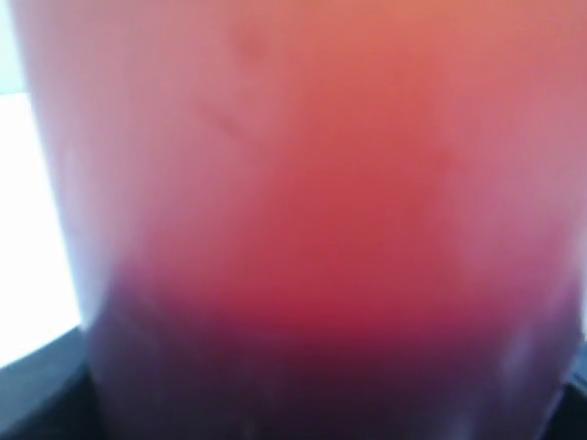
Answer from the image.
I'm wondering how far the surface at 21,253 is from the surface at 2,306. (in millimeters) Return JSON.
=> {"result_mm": 26}
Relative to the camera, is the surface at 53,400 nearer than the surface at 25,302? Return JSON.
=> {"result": true}
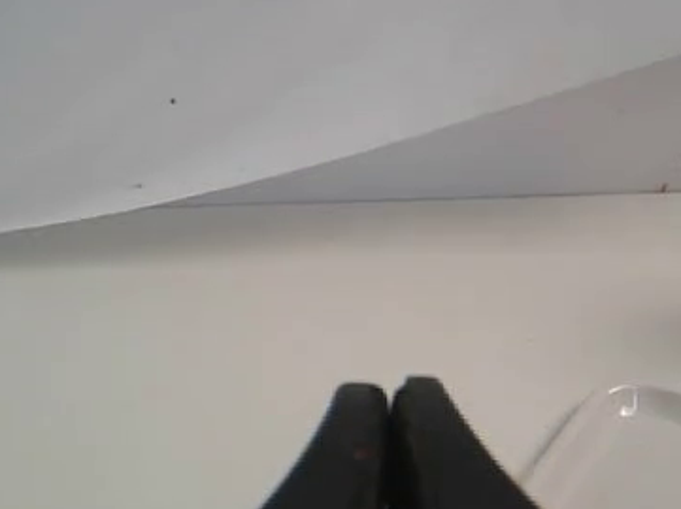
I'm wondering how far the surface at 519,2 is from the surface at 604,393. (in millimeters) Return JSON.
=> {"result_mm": 247}
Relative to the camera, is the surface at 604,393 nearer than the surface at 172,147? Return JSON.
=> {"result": true}
